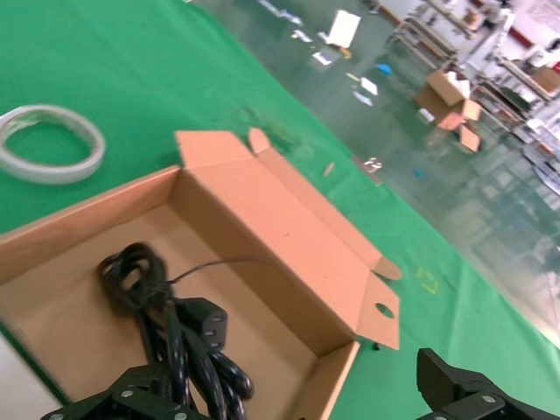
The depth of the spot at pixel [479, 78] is 566 centimeters.
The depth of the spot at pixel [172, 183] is 35 centimeters.
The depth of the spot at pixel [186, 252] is 34 centimeters.
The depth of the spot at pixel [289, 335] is 34 centimeters.
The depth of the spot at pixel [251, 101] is 60 centimeters.
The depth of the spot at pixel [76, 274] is 28 centimeters.
